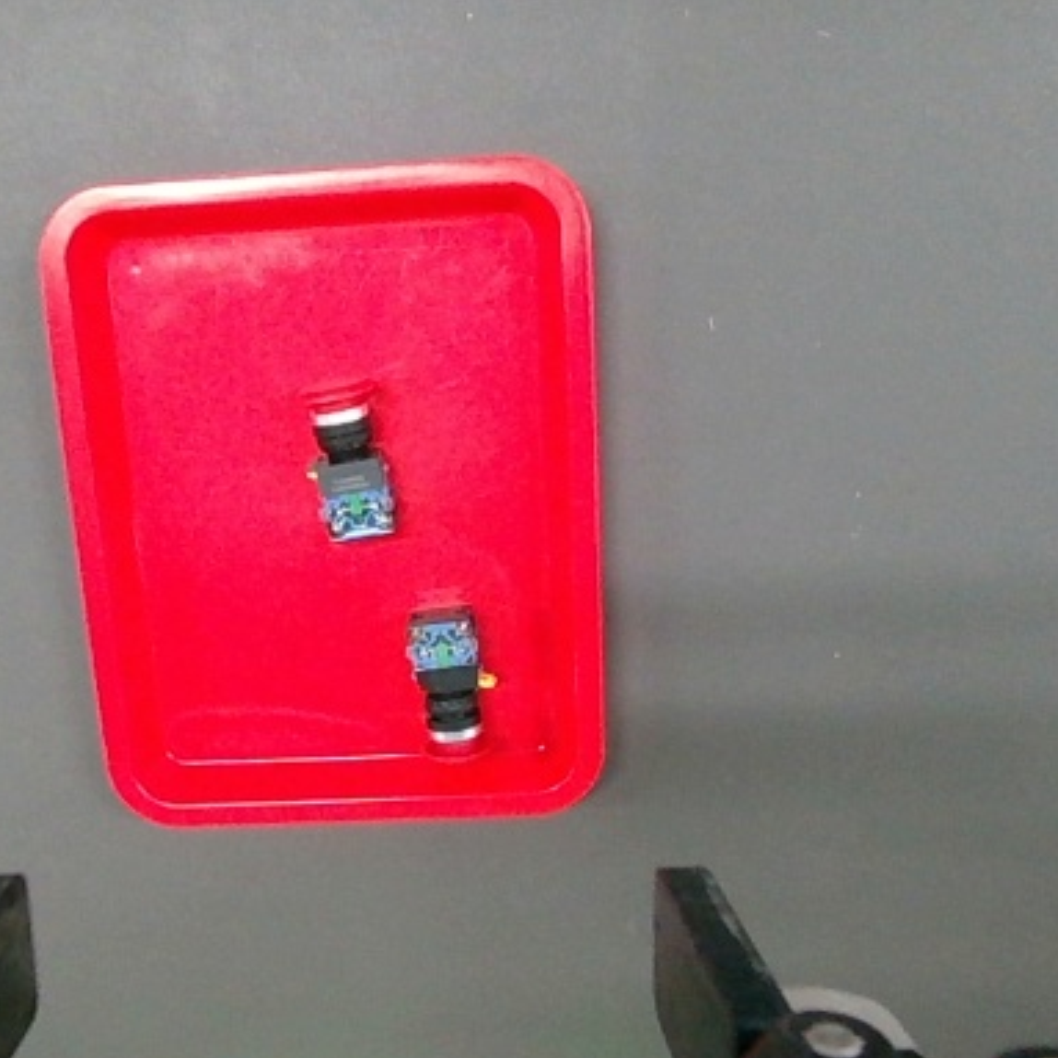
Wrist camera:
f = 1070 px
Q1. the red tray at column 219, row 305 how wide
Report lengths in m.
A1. About 0.269 m.

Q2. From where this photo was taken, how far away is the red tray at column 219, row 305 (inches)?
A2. About 21.4 in.

